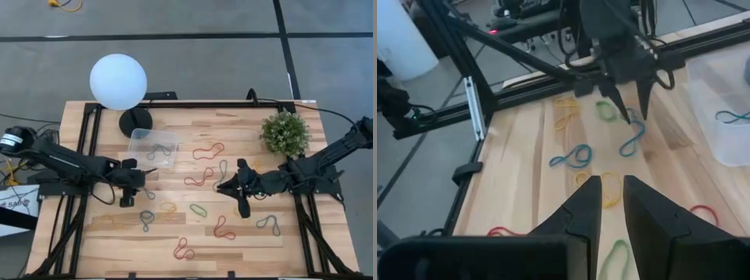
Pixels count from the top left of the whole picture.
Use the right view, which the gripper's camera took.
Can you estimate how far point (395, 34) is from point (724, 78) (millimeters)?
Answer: 4128 millimeters.
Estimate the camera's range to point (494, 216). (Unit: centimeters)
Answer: 40.7 centimeters.
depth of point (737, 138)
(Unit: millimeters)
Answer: 294 millimeters.
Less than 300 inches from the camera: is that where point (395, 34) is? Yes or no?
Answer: Yes.
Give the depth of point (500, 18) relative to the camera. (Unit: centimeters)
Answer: 112.8 centimeters.
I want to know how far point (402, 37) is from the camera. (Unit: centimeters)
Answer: 355.5 centimeters.
